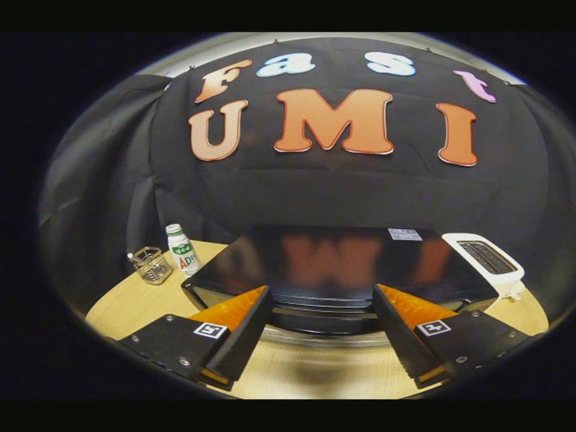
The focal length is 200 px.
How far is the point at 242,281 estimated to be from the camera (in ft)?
0.707

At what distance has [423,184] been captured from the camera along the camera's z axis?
542 mm

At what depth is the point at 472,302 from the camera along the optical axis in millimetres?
120

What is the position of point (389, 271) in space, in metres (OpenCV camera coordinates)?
(0.125, 0.080, 0.213)

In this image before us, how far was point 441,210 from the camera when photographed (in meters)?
0.545

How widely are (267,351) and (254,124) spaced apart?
0.779 m

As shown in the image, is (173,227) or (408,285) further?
(173,227)

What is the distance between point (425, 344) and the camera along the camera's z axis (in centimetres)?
5.4

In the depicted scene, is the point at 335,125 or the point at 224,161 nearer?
the point at 335,125

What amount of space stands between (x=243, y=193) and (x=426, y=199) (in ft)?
2.289

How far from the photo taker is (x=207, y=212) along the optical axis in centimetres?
90.0

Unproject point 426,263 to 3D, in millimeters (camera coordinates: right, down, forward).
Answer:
(190, 75, 217)

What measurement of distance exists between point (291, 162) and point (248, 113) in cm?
29.4

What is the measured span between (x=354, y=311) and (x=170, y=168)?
1.079 metres

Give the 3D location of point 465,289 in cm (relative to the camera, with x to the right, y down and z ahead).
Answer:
(20.3, 9.9, 14.1)

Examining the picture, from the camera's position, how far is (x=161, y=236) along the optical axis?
3.121ft

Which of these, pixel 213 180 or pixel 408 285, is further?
pixel 213 180

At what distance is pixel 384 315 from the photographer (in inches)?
4.45

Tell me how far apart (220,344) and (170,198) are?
1.083m

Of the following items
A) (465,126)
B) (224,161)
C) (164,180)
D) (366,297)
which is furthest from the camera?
(164,180)

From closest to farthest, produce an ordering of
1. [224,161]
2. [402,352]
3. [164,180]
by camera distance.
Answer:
1. [402,352]
2. [224,161]
3. [164,180]

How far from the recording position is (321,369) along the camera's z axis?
8.24 inches

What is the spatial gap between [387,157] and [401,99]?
0.253 meters
